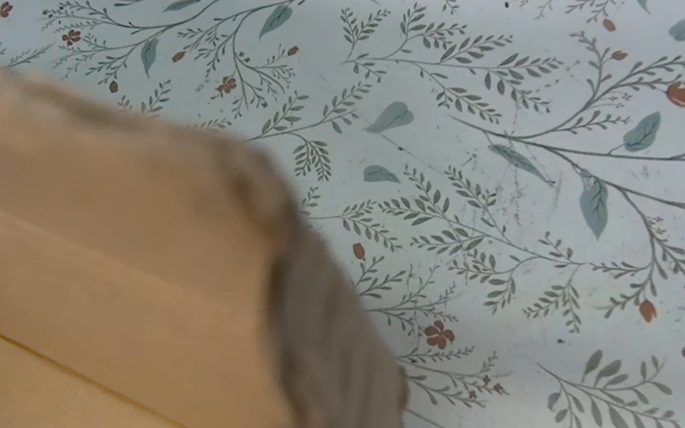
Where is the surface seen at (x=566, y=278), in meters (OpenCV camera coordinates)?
(0.121, 0.033, 0.286)

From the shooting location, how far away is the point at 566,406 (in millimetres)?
260

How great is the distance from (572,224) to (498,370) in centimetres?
8.9

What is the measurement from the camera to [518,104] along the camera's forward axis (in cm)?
33.4

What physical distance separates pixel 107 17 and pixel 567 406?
40.1 cm

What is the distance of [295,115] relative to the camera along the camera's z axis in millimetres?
353

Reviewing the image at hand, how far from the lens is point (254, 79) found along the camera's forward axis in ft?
1.21

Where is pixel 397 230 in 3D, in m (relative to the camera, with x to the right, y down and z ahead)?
(0.031, 0.009, 0.311)

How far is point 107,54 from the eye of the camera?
0.40m

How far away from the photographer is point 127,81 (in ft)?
1.26

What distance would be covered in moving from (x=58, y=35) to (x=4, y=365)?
24.0 centimetres

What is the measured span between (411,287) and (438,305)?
1.8 cm

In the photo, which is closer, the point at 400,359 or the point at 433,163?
the point at 400,359

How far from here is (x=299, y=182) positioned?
0.33 metres

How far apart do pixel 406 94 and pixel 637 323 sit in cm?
18.4

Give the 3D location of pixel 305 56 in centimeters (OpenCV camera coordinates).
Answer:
(-2.6, -10.1, 37.3)

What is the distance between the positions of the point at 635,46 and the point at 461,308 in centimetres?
19.8

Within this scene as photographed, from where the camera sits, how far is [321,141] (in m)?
0.34

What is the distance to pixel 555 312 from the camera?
0.28 m
